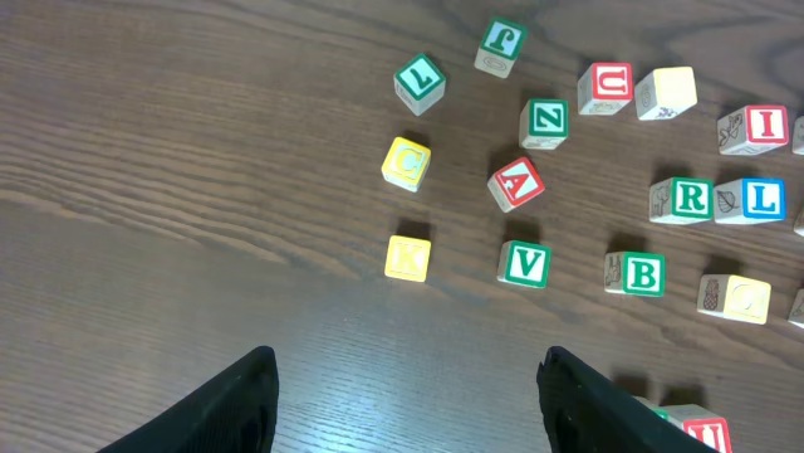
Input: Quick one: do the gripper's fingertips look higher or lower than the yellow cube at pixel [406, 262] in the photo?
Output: lower
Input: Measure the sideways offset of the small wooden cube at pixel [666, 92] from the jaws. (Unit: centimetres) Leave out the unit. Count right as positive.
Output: 19.9
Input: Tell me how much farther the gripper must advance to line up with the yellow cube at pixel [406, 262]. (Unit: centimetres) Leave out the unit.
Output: 18.6
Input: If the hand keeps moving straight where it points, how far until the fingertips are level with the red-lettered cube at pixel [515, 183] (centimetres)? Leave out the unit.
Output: 21.6
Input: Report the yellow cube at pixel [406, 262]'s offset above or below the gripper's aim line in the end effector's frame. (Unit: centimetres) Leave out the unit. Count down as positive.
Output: 8.2
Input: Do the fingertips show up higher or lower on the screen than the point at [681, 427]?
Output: higher
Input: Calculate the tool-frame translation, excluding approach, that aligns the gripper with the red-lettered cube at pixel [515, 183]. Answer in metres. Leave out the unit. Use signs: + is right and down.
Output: (0.082, 0.032)
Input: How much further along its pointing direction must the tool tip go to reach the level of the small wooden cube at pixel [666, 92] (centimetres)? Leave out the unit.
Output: 25.1
